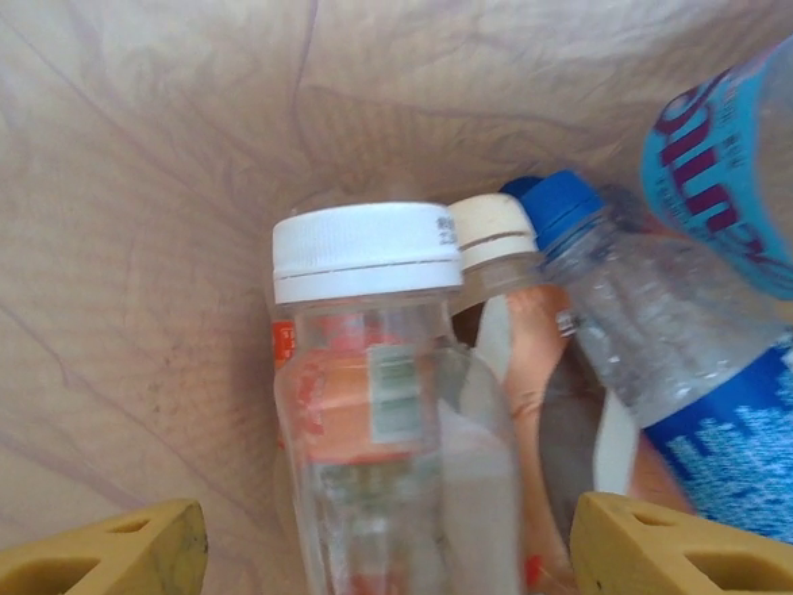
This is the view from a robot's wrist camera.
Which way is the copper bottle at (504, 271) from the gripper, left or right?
right
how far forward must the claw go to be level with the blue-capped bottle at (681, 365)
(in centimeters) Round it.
about 4 centimeters
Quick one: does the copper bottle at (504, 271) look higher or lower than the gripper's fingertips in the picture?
higher
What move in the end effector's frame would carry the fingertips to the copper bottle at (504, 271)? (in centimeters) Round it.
right by 3 centimeters, up by 3 centimeters, forward by 5 centimeters
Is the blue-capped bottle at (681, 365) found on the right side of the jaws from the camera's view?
yes
